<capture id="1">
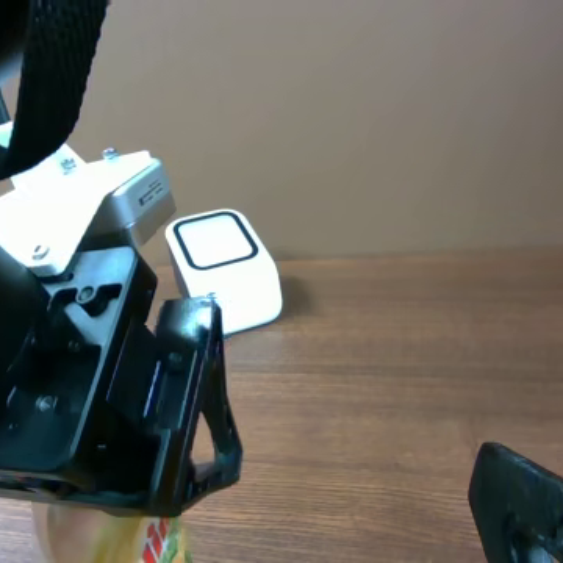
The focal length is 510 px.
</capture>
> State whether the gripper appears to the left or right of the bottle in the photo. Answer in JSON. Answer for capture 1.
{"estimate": "right"}
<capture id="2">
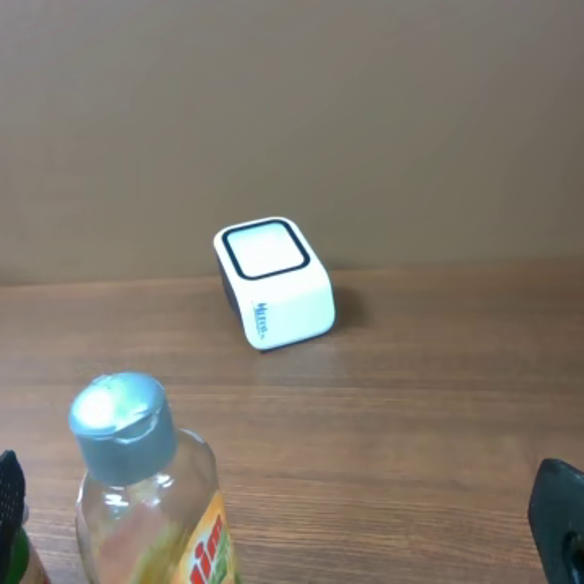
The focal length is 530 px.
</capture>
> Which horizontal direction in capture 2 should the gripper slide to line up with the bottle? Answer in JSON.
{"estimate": "left"}
